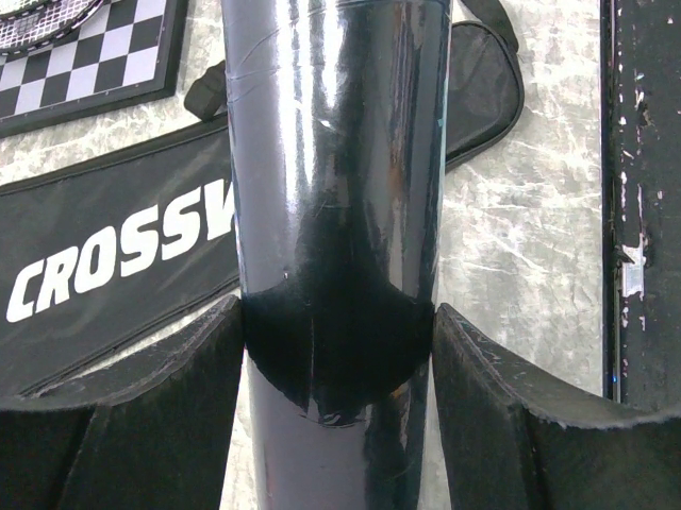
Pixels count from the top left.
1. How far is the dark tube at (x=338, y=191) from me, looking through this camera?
115 mm
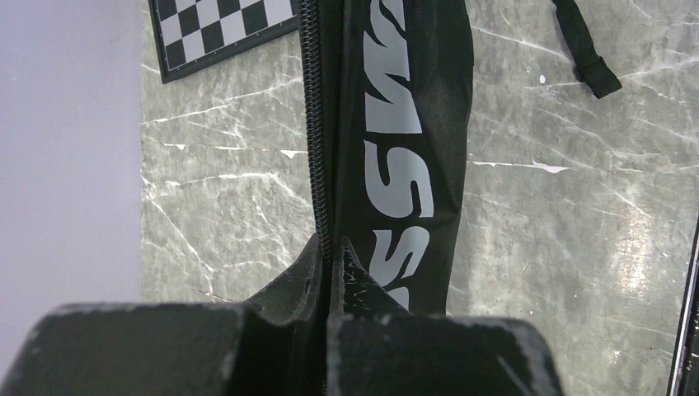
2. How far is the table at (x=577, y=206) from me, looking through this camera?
342 mm
